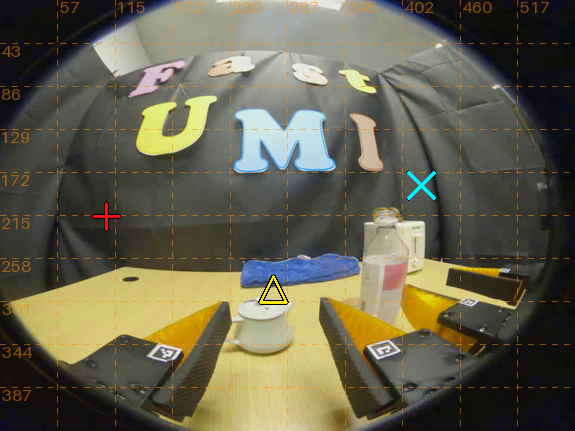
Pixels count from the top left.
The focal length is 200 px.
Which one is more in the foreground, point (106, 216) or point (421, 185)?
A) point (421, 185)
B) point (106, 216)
B)
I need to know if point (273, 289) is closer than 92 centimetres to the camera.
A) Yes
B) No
A)
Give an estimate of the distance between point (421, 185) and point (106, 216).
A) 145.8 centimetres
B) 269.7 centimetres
A)
